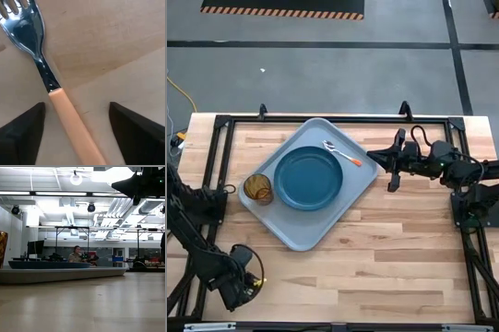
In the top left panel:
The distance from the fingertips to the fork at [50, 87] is 3 centimetres.
